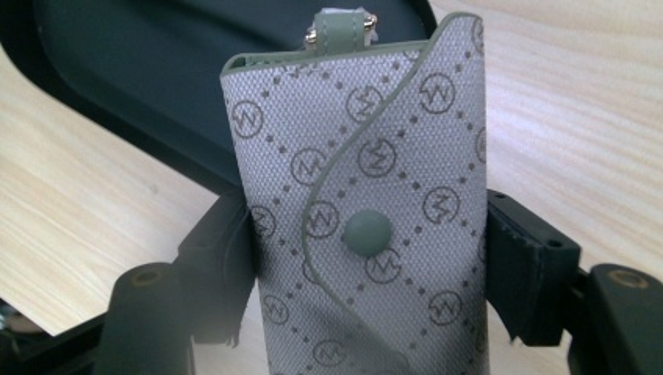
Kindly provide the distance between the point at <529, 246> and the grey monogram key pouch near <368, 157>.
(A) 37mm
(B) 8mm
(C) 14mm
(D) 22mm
(A) 37mm
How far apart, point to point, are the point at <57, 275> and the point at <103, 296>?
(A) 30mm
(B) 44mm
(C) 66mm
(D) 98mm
(B) 44mm
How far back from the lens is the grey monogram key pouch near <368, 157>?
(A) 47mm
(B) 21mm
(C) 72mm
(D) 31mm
(C) 72mm
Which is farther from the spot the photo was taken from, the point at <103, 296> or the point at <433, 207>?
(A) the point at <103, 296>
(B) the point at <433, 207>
(A) the point at <103, 296>
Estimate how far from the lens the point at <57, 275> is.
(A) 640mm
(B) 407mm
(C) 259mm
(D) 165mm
(C) 259mm
